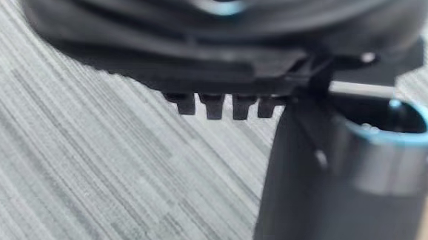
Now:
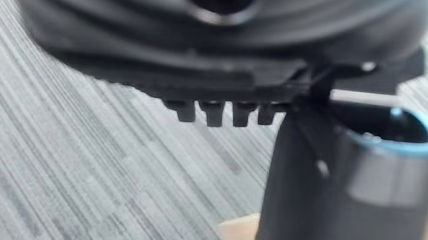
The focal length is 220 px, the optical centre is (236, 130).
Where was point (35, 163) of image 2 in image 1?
[86, 169]
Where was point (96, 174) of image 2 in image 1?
[147, 176]
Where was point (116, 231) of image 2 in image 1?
[173, 231]
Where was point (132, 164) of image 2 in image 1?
[179, 163]
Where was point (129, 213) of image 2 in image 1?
[183, 213]
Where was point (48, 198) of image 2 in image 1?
[104, 203]
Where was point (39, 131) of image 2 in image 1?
[86, 136]
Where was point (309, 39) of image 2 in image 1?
moved
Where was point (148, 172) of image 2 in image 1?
[195, 170]
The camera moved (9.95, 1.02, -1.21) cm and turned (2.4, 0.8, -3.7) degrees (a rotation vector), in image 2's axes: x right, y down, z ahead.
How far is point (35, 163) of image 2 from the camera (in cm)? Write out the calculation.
Match in image 1: (86, 169)
Lens distortion: small
With the camera's turn undone = (86, 169) rotated by (-2.4, -0.8, 3.7) degrees = (78, 169)
Disparity in x = 78 − 35 = 43 px
Pixels from centre = 78 − 236 = -158 px
Depth = (focal length × move right − pixels from centre × move ahead) / disparity = (220 × 9.95 − (-158) × (-1.21)) / 43 = (2189 − 191.18) / 43 = 1997.82 / 43 = 46.5 cm
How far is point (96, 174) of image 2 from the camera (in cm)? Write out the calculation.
Match in image 1: (147, 176)
Lens distortion: small
With the camera's turn undone = (147, 176) rotated by (-2.4, -0.8, 3.7) degrees = (139, 180)
Disparity in x = 139 − 96 = 43 px
Pixels from centre = 139 − 236 = -97 px
Depth = (focal length × move right − pixels from centre × move ahead) / disparity = (220 × 9.95 − (-97) × (-1.21)) / 43 = (2189 − 117.37) / 43 = 2071.63 / 43 = 48.2 cm
